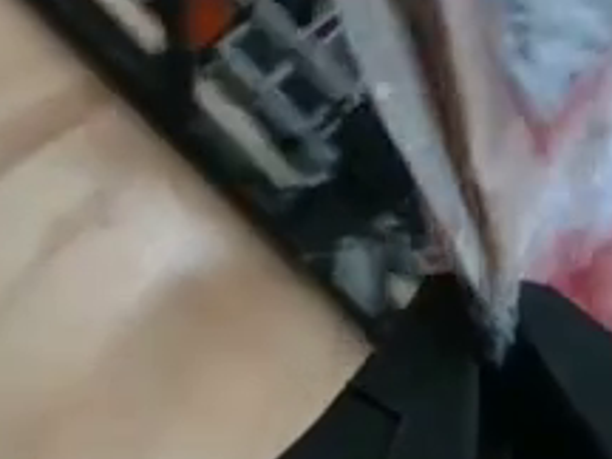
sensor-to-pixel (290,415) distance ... 55.5 centimeters
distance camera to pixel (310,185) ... 72.3 centimeters
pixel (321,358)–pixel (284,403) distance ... 9.1 centimeters
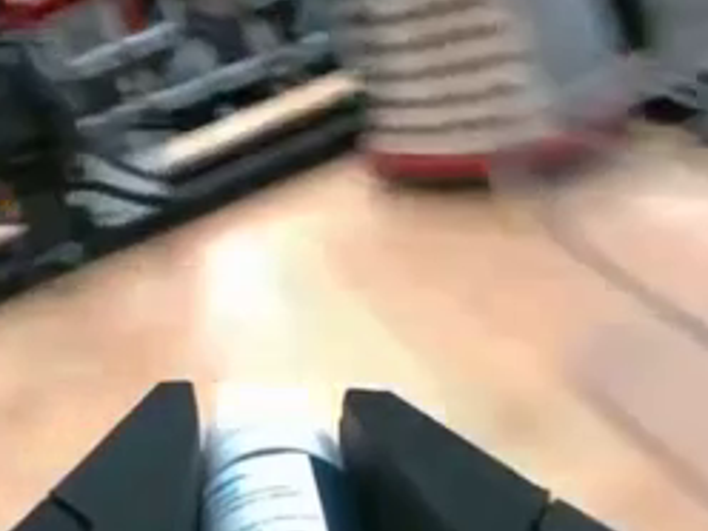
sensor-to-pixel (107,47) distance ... 213.9 centimeters
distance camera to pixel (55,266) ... 62.8 centimeters
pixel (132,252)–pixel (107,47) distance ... 164.6 centimeters
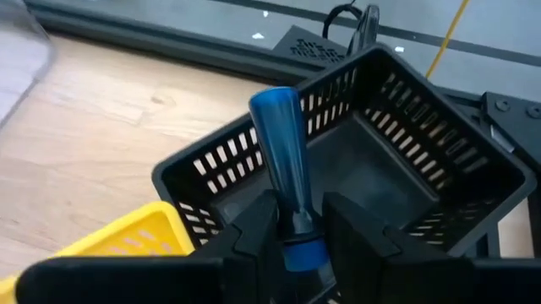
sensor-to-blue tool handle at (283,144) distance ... 9.4 centimeters
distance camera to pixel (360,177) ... 18.7 centimeters
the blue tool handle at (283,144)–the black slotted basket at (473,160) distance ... 12.3 centimeters
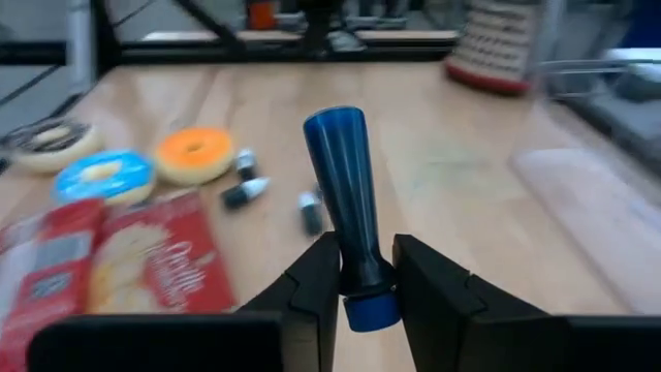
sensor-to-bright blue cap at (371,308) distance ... 9.0 centimeters
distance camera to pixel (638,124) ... 40.9 centimeters
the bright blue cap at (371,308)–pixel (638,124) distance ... 50.0 centimeters
